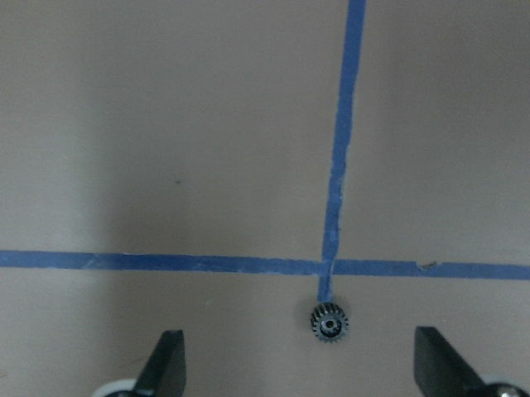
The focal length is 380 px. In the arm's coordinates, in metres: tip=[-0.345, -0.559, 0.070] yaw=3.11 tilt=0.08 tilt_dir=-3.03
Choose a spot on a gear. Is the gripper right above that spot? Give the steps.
Gear: pixel (330, 324)
Where the gripper would land: (279, 282)
Offset right in the image ≈ 0.030 m
Offset up in the image ≈ -0.027 m
Image right, in the arm's axes = (cos(yaw), sin(yaw)) = (cos(3.11), sin(3.11)) = (-1.000, 0.032)
Image up, in the arm's axes = (-sin(yaw), cos(yaw)) = (-0.032, -1.000)
Move = offset right * image right + offset up * image up = 0.030 * (-1.000, 0.032) + (-0.027) * (-0.032, -1.000) = (-0.029, 0.028) m
Goal = tip + move = (-0.345, -0.559) + (-0.029, 0.028) = (-0.374, -0.531) m
Length of the move = sqrt((-0.029)^2 + 0.028^2) = 0.040 m
Lined up (within 0.02 m)? 0.040 >= 0.02, so no
